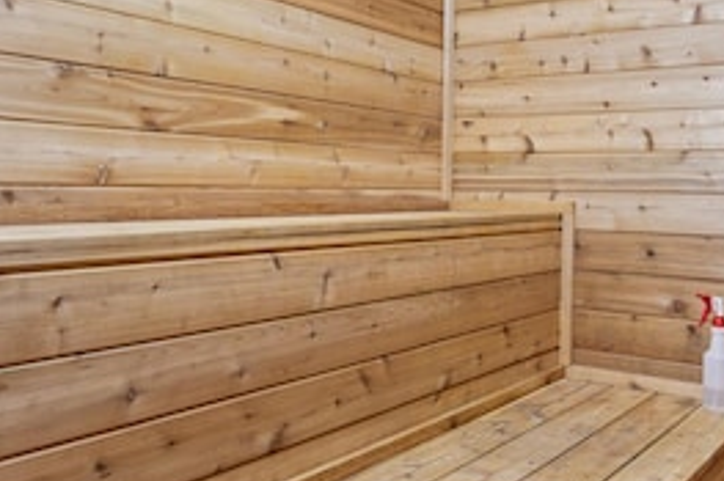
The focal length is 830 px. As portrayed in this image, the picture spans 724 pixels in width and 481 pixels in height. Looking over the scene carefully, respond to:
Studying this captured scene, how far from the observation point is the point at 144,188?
2045mm

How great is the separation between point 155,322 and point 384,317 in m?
0.65

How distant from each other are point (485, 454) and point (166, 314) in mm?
901

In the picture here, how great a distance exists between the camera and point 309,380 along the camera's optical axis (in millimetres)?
1844

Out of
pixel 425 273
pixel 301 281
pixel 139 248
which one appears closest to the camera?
pixel 139 248

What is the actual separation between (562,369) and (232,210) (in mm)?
1241

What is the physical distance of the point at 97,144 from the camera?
6.38 feet

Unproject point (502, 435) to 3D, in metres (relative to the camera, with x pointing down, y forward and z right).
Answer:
(0.50, 2.18, 0.37)

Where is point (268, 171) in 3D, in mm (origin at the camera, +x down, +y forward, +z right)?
(-197, 2343, -252)

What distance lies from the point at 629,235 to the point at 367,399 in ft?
3.61

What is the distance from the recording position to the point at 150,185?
2054 millimetres

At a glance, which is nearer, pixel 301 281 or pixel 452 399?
pixel 301 281

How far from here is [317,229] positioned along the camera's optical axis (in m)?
1.81

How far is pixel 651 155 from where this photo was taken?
99.2 inches

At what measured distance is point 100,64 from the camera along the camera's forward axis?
1.94 metres

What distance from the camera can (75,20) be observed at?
6.20ft

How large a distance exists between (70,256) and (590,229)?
1.77 m

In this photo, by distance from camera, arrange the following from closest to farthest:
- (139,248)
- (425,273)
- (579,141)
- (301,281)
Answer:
(139,248) → (301,281) → (425,273) → (579,141)

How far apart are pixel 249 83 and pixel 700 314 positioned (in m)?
1.50

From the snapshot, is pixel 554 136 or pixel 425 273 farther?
pixel 554 136

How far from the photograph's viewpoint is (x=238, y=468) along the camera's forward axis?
170 centimetres

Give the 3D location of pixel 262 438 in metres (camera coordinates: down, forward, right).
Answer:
(0.40, 1.75, -0.19)

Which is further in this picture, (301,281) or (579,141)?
(579,141)
